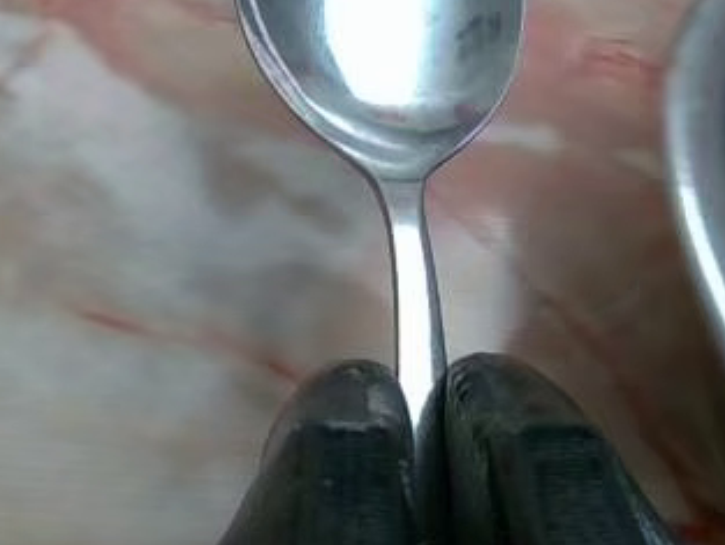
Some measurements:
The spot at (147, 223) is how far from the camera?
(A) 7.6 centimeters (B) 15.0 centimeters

(B) 15.0 centimeters

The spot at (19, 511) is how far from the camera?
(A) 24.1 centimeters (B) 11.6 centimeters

(B) 11.6 centimeters

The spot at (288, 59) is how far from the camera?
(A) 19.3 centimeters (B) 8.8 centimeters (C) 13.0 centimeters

(C) 13.0 centimeters

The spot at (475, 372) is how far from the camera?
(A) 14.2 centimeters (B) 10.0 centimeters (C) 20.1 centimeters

(B) 10.0 centimeters

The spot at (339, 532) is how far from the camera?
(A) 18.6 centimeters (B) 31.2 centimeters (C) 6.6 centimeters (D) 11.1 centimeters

(C) 6.6 centimeters

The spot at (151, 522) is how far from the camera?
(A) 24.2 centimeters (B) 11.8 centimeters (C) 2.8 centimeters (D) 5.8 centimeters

(B) 11.8 centimeters

